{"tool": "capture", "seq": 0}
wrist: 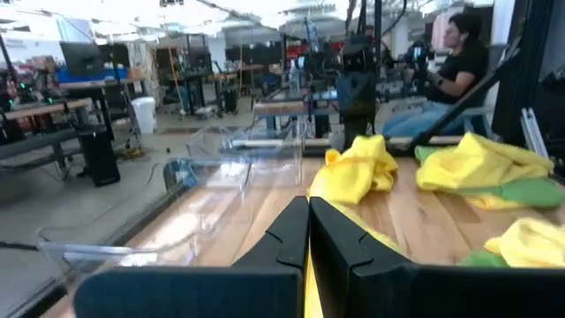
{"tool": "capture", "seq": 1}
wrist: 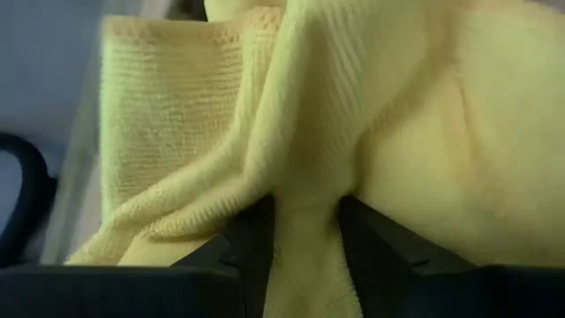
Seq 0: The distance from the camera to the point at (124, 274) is 3 cm.
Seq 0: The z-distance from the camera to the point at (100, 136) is 317 cm.
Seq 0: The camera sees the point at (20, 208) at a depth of 272 cm.
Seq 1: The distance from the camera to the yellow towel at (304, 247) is 10 cm.
